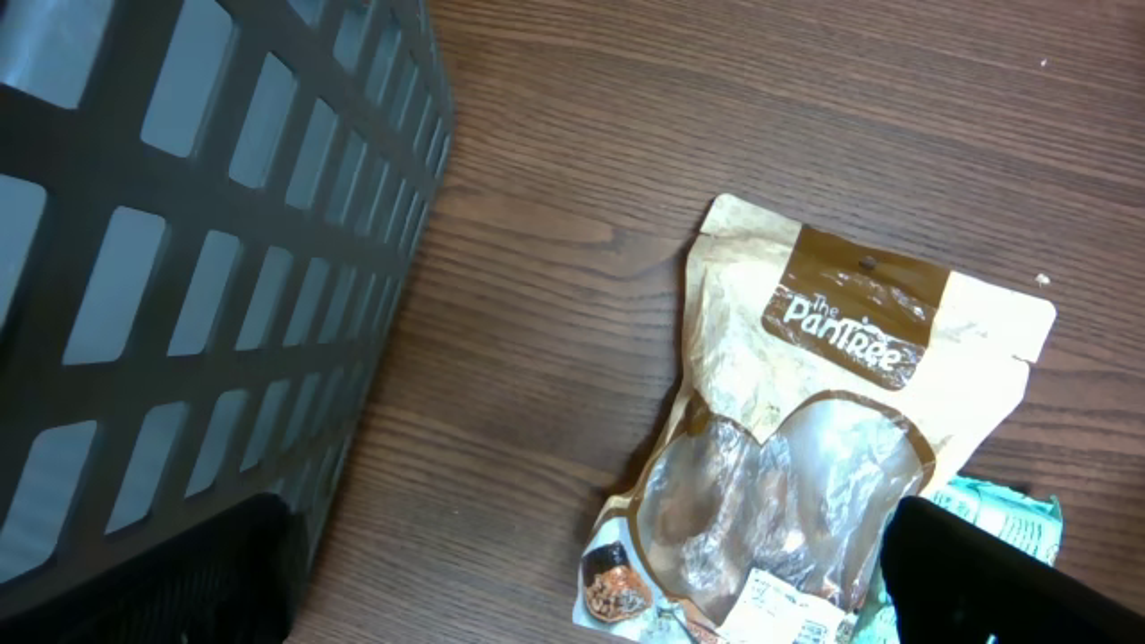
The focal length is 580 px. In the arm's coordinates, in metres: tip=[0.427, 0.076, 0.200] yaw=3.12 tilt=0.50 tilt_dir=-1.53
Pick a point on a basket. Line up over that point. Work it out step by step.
Basket: at (179, 269)
Spot straight below the gripper: (587, 409)
Offset right in the image ≈ -0.085 m
Offset up in the image ≈ 0.046 m
Image right, in the arm's axes = (cos(yaw), sin(yaw)) = (cos(3.12), sin(3.12)) = (-1.000, 0.022)
Image up, in the arm's axes = (-sin(yaw), cos(yaw)) = (-0.022, -1.000)
Move = offset right * image right + offset up * image up = -0.085 * (-1.000, 0.022) + 0.046 * (-0.022, -1.000) = (0.084, -0.048) m
Goal = tip + move = (0.427, 0.076) + (0.084, -0.048) = (0.511, 0.028) m
Length of the move = sqrt(0.084^2 + (-0.048)^2) = 0.097 m
Lined up to begin with (within 0.02 m)? 0.097 >= 0.02, so no
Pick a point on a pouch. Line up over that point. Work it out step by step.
Pouch: at (841, 306)
Spot straight below the gripper: (587, 409)
Offset right in the image ≈ 0.121 m
Offset up in the image ≈ 0.053 m
Image right, in the arm's axes = (cos(yaw), sin(yaw)) = (cos(3.12), sin(3.12)) = (-1.000, 0.022)
Image up, in the arm's axes = (-sin(yaw), cos(yaw)) = (-0.022, -1.000)
Move = offset right * image right + offset up * image up = 0.121 * (-1.000, 0.022) + 0.053 * (-0.022, -1.000) = (-0.122, -0.050) m
Goal = tip + move = (0.427, 0.076) + (-0.122, -0.050) = (0.305, 0.026) m
Length of the move = sqrt((-0.122)^2 + (-0.050)^2) = 0.132 m
Lined up to begin with (within 0.02 m)? 0.132 >= 0.02, so no
